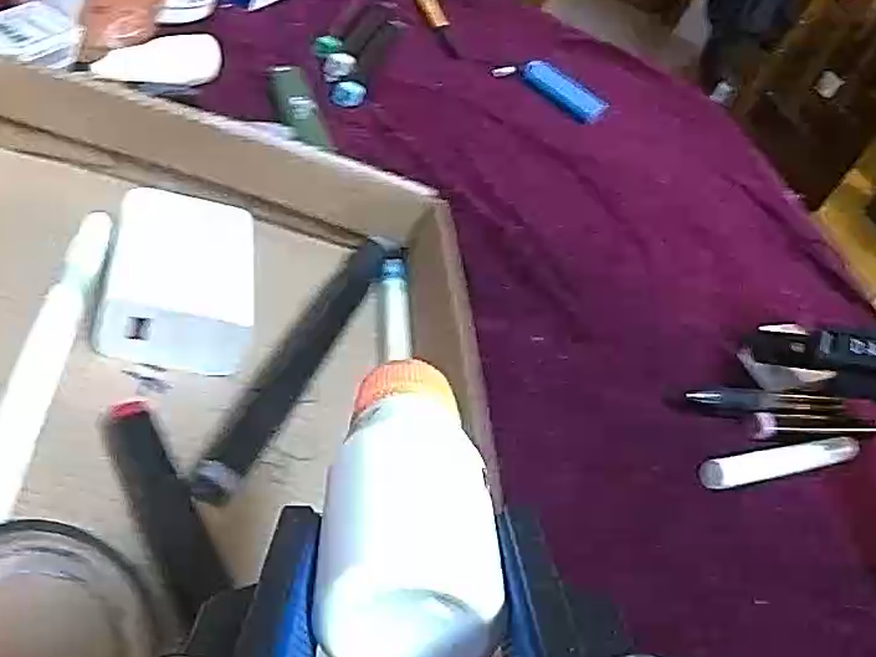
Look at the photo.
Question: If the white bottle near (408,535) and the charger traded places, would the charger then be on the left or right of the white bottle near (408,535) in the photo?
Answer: right

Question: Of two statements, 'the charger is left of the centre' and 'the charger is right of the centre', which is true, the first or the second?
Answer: the first

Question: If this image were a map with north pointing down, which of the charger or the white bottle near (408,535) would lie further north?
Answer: the white bottle

